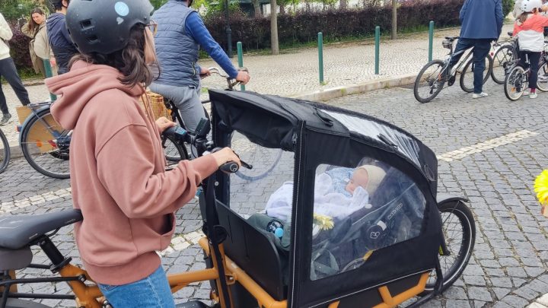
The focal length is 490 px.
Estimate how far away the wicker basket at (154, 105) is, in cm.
462.1
